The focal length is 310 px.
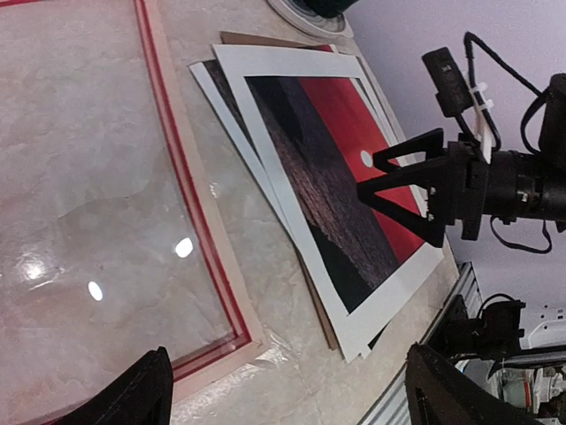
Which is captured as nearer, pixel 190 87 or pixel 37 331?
pixel 37 331

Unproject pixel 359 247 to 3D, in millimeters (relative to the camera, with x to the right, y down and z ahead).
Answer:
(96, 44, 389)

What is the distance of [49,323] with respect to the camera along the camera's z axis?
177mm

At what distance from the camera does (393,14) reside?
21.50 inches

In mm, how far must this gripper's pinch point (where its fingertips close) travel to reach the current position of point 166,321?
174

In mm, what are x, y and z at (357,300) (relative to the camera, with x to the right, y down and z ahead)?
(90, 106, 363)

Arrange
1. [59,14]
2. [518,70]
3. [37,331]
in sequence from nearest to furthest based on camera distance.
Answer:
[37,331] → [59,14] → [518,70]

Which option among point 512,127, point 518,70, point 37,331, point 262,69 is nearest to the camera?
point 37,331

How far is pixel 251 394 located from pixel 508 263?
60.1 centimetres

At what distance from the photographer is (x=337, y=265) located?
0.36 metres

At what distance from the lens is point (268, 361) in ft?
0.91

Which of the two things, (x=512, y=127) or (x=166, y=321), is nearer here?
(x=166, y=321)

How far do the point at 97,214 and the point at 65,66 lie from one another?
15.1 centimetres

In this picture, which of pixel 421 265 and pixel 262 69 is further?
pixel 421 265

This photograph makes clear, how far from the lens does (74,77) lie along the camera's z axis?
22.8cm

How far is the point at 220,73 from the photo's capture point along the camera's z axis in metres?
0.33

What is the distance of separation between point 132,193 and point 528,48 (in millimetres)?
646

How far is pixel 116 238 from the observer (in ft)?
0.74

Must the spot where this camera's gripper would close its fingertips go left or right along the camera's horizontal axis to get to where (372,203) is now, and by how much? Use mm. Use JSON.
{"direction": "right", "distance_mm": 70}

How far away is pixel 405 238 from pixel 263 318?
0.28 metres

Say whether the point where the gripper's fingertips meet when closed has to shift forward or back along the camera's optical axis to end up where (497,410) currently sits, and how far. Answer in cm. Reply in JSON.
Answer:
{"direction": "back", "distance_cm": 4.5}

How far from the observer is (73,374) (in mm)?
176

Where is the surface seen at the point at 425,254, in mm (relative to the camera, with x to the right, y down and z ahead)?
(238, 69, 486)

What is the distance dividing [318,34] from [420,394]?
519mm

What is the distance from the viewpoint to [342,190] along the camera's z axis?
0.40 m

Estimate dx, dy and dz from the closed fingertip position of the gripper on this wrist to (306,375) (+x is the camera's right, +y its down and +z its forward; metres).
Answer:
(0.022, 0.120, 0.203)

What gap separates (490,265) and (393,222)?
344 millimetres
